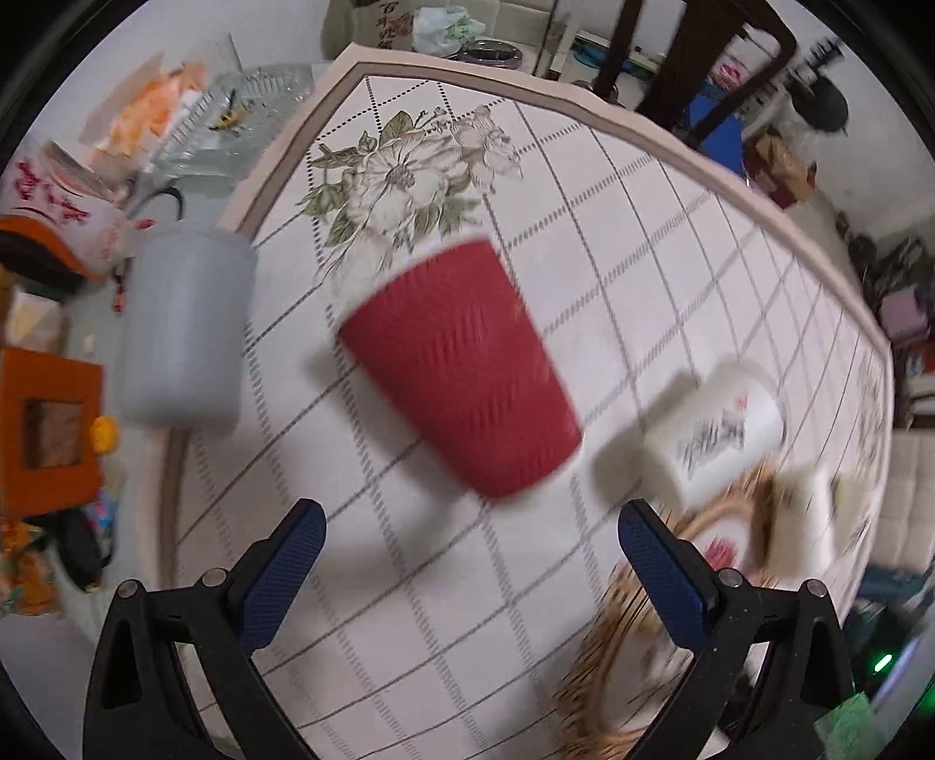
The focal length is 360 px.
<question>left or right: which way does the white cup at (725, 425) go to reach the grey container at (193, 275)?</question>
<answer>left</answer>
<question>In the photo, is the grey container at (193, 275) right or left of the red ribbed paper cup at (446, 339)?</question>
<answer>left</answer>
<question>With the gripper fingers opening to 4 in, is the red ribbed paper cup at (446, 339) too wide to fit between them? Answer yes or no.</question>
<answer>no</answer>
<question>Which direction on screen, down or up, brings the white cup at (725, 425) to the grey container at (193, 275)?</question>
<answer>up</answer>
